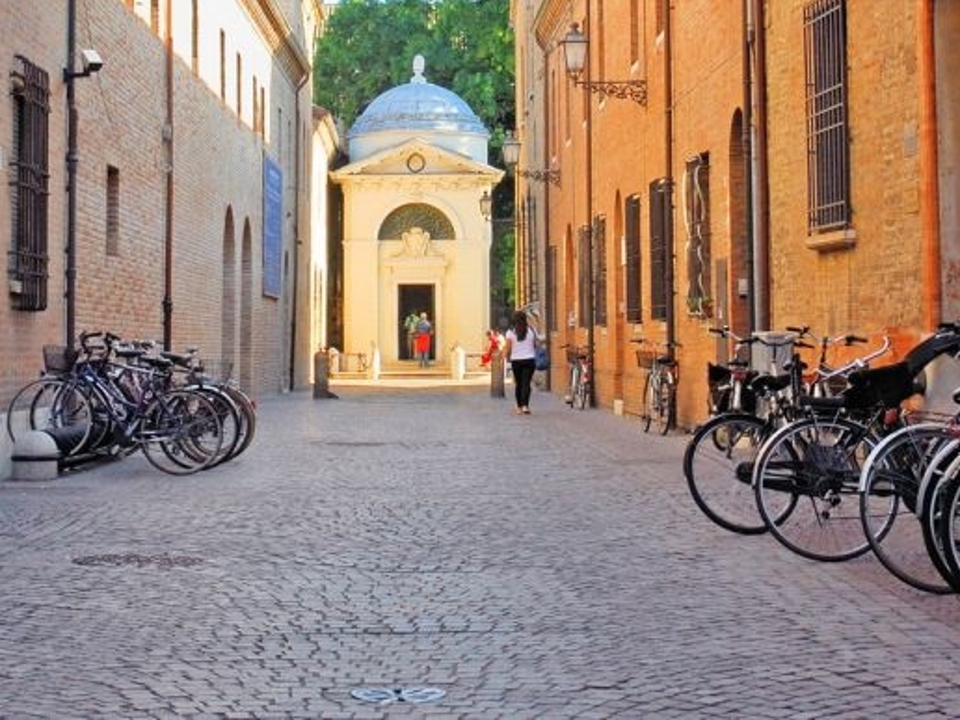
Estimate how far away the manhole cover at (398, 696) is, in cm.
590.6
